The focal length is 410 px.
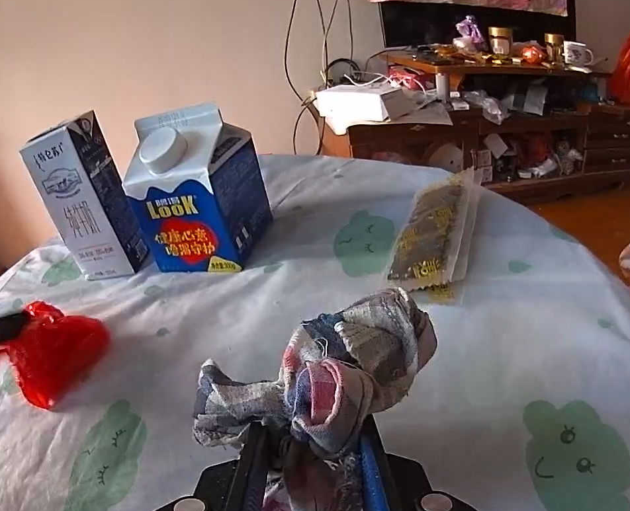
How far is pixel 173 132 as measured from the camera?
244mm

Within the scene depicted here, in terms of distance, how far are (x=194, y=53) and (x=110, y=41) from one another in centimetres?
33.8

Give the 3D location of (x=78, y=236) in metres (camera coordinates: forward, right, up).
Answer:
(0.288, -0.187, 0.022)

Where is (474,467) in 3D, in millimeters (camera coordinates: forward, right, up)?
(132, 62, -78)

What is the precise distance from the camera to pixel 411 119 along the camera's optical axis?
1.158m

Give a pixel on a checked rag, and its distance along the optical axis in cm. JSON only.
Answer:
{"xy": [339, 365], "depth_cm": 10.6}

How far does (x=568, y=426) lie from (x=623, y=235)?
4.997 ft

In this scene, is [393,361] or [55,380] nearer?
[393,361]

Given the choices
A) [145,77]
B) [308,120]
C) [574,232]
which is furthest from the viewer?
[308,120]

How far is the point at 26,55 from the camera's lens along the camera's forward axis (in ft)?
3.859

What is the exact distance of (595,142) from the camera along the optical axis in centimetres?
135.8

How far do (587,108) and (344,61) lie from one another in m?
0.976

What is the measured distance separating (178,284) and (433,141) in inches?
45.38

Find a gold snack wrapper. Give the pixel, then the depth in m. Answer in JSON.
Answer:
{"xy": [435, 233], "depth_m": 0.237}

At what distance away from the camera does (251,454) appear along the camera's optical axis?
3.51 inches

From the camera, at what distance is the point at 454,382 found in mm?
167

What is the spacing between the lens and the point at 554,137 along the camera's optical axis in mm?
1405

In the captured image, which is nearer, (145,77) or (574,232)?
(574,232)

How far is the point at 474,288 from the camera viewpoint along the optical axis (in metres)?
0.210
